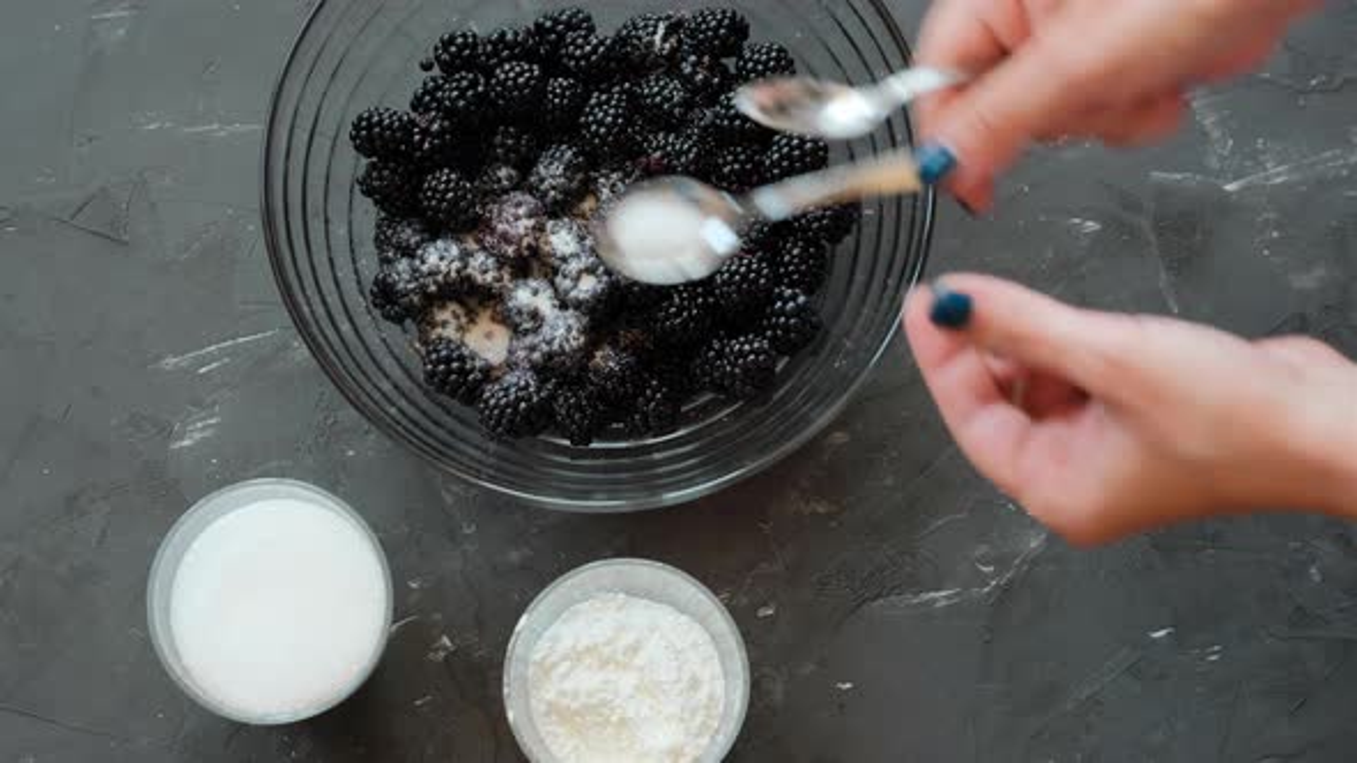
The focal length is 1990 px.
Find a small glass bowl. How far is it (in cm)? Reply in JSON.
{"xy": [182, 545], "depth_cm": 62.9}
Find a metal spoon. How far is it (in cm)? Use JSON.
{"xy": [721, 217], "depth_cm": 61.1}
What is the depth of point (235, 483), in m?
0.645
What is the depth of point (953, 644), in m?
0.643
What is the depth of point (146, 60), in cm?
65.6
